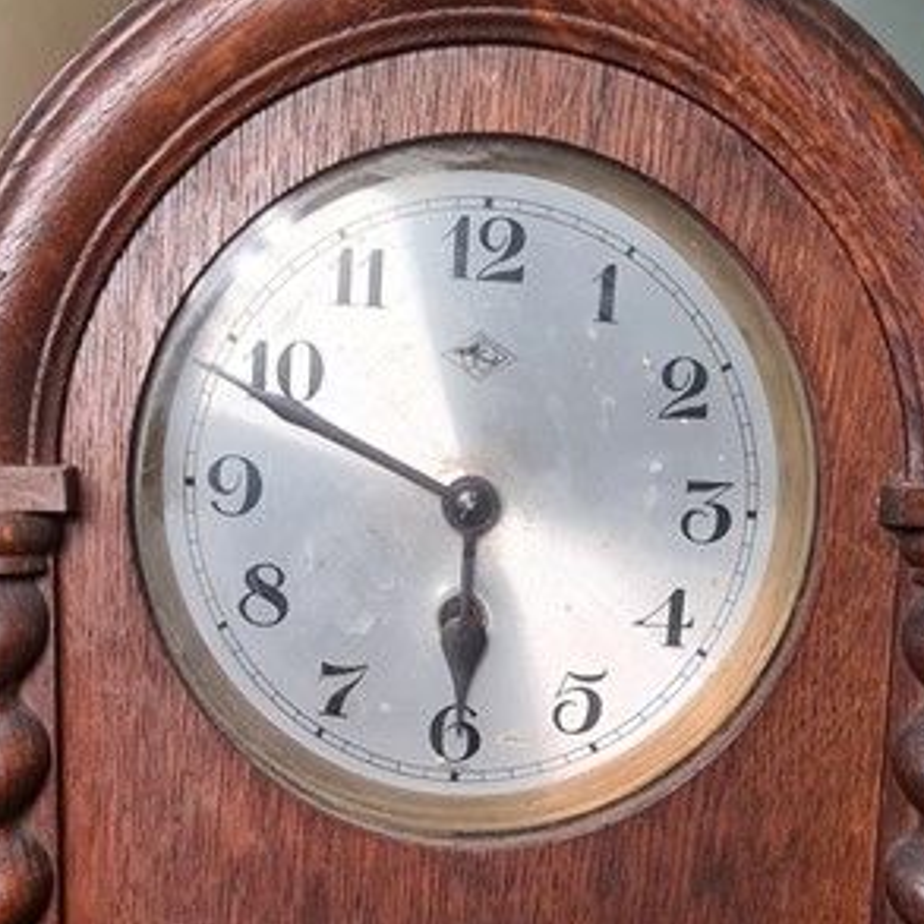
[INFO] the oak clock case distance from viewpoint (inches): 27.8
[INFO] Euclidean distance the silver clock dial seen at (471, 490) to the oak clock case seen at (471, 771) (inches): 2.7
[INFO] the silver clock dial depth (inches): 27.0
